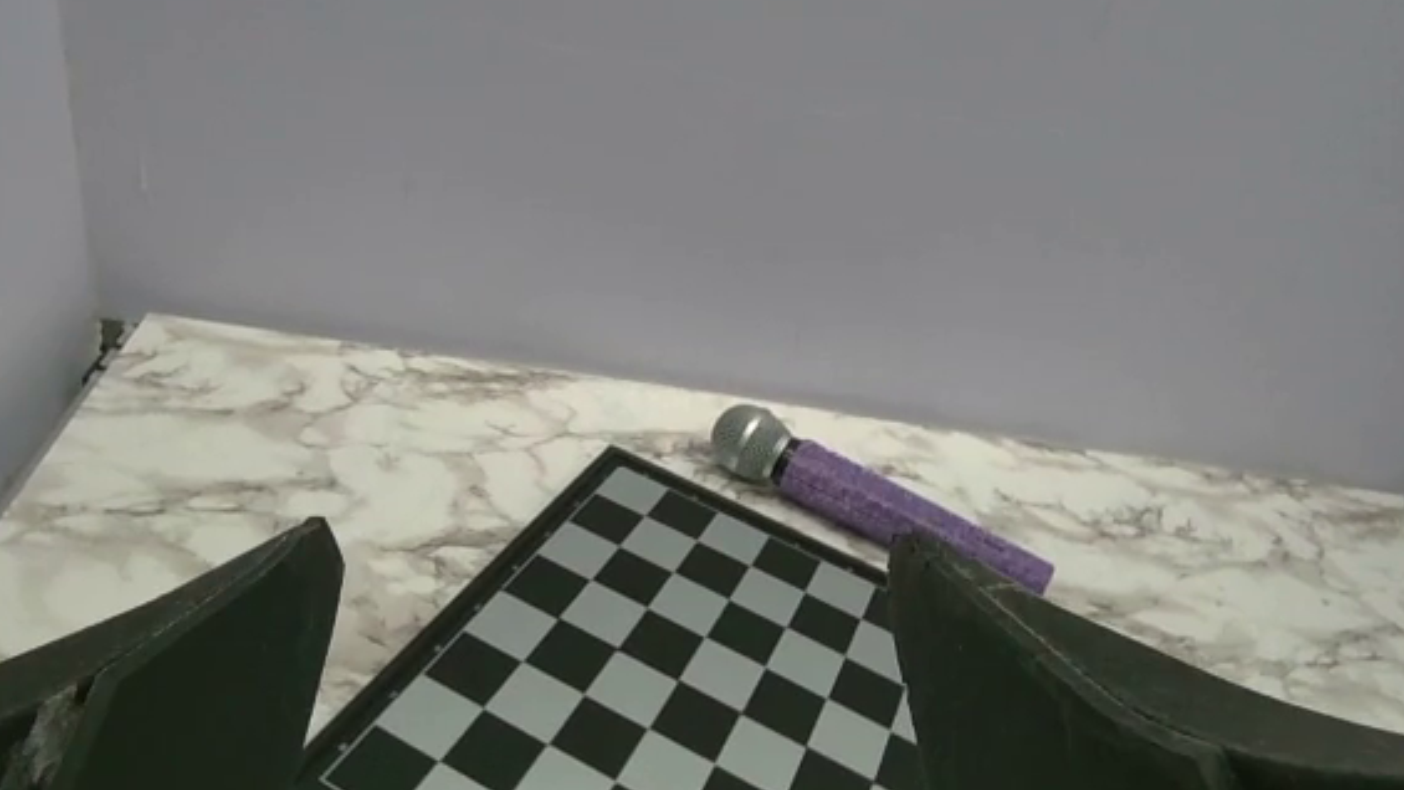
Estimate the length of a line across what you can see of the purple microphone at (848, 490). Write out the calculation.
Real span ≈ 23.4 cm
Edge pixels: (717, 425), (1041, 587)
Span in the image = sqrt((1041 - 717)^2 + (587 - 425)^2) = 362 px
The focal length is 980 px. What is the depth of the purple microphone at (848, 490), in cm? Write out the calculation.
Distance from the camera = focal length * real span / span in the image = 980 * 23.4 / 362 = 63.3 cm
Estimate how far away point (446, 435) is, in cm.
65.8
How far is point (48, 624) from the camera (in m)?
0.467
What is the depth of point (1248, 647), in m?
0.657
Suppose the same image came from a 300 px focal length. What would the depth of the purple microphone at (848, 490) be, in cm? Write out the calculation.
Distance from the camera = focal length * real span / span in the image = 300 * 23.4 / 362 = 19.4 cm
